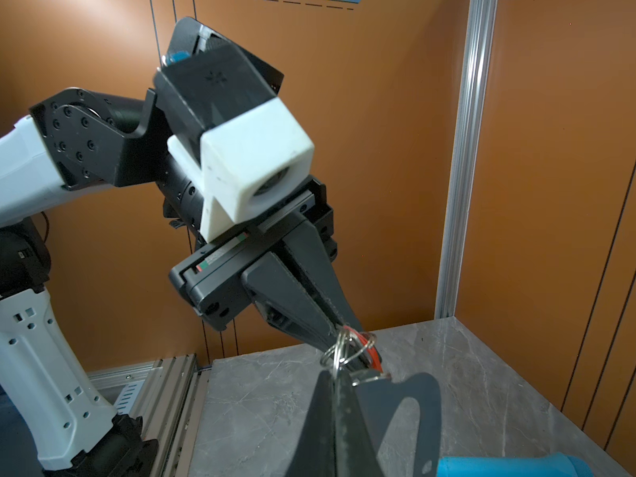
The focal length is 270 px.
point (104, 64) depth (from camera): 51 cm.
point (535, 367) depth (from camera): 56 cm.
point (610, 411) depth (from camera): 44 cm.
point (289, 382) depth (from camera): 62 cm.
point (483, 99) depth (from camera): 63 cm.
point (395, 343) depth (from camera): 72 cm.
